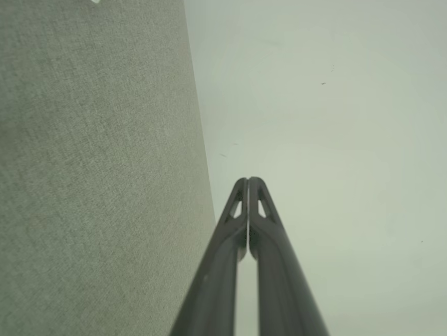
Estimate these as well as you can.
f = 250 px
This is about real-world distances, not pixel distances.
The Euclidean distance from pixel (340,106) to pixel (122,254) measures 0.54 m.
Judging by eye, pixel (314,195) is 0.63 m from the camera.
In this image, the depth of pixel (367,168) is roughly 0.58 m.
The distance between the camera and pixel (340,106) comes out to 0.56 m.
